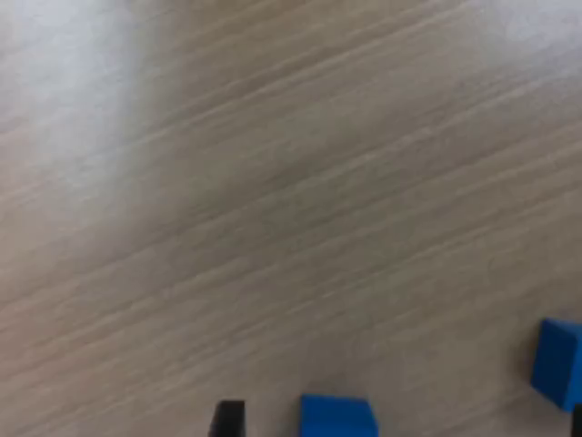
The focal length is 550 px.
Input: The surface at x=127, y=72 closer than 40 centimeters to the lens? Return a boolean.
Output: true
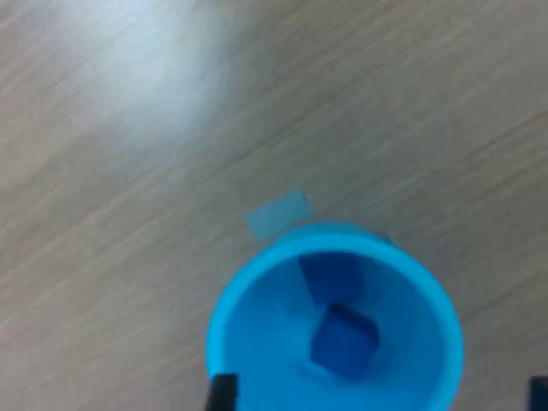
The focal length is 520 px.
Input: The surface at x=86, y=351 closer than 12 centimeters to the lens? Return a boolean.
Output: false
